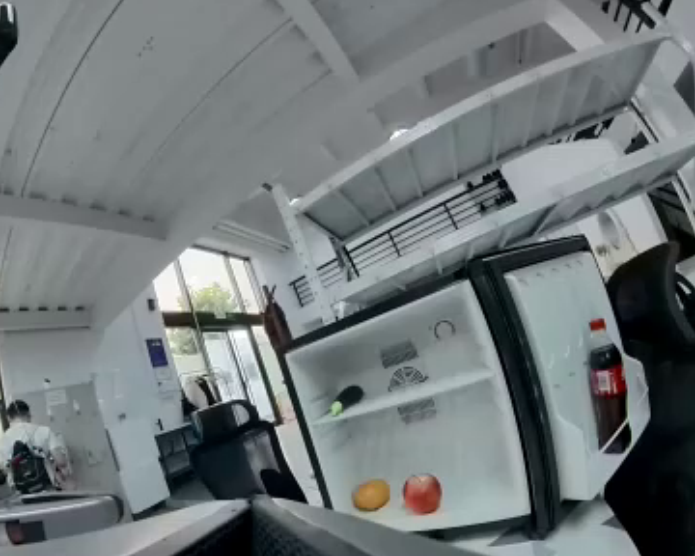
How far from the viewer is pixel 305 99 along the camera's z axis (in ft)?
6.359

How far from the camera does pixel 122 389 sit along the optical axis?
2590 mm

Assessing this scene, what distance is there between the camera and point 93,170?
1.495 m

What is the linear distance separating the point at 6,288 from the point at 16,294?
0.170m

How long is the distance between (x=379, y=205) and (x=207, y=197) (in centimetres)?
143.2

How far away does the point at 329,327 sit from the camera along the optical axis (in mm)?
570

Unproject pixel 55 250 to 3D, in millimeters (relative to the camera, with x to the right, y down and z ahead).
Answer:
(-2430, -419, 1753)

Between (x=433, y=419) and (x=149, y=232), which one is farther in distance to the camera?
(x=149, y=232)

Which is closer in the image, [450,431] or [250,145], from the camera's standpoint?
[450,431]

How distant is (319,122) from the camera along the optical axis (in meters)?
1.921

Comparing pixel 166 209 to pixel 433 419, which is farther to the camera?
pixel 166 209

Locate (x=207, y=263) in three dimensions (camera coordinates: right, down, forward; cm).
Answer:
(-264.0, -37.4, 526.9)

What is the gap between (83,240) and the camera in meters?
1.902

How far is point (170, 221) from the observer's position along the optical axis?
2.338 meters

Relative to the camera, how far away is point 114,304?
2.694 m

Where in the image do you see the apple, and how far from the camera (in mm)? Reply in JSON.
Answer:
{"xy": [419, 491], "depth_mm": 491}

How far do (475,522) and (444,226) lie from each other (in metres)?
5.145

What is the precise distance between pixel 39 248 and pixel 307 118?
2.370m
